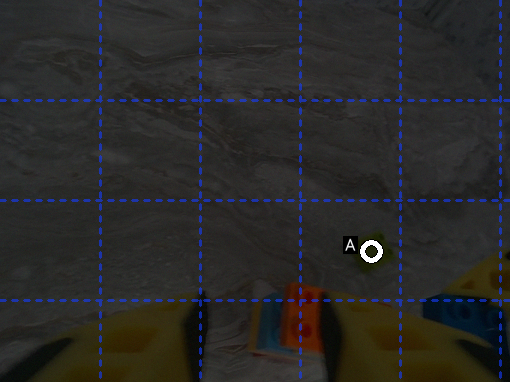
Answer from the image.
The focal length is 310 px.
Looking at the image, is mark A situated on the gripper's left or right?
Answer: right
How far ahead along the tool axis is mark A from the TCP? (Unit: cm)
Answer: 17.8 centimeters
